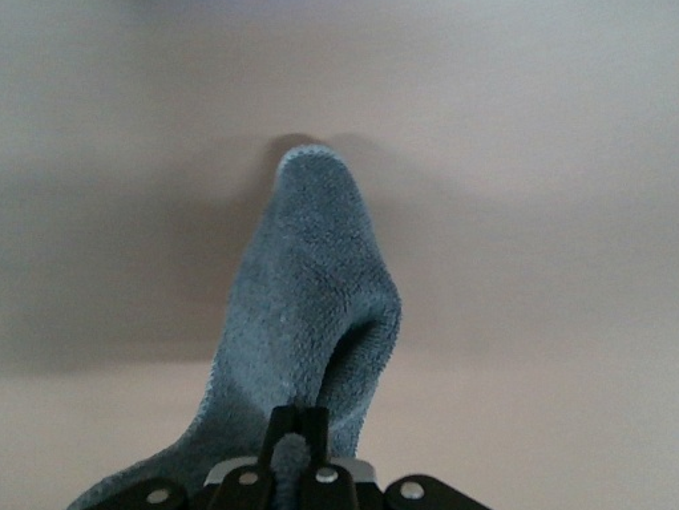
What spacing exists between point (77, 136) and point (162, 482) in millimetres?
153

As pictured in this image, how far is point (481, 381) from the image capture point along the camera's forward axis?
11.18 inches

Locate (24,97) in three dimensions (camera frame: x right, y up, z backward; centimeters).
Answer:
(-12.4, 6.2, -19.9)

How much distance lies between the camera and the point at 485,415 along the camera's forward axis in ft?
0.981

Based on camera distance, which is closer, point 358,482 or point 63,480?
point 358,482

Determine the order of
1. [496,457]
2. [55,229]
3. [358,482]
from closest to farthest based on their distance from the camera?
1. [358,482]
2. [55,229]
3. [496,457]

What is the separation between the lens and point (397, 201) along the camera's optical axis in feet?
0.734

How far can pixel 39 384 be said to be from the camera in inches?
11.29

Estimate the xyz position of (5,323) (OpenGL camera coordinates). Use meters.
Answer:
(-0.172, -0.035, -0.263)

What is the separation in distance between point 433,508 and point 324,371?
0.066 m

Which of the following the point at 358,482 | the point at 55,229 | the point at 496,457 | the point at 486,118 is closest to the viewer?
the point at 358,482

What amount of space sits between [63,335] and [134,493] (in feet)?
0.612

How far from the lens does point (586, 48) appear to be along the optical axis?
18.9 centimetres

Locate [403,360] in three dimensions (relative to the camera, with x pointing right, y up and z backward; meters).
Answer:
(0.034, -0.056, -0.275)

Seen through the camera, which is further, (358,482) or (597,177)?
(597,177)

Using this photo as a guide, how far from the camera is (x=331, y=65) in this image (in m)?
0.193

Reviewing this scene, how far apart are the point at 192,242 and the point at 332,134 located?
8.3 cm

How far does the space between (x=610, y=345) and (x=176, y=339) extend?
227mm

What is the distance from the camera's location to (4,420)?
30.3cm

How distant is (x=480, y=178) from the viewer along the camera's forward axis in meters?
0.218

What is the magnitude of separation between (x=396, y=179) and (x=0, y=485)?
1.090 ft

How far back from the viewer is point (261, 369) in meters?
0.164
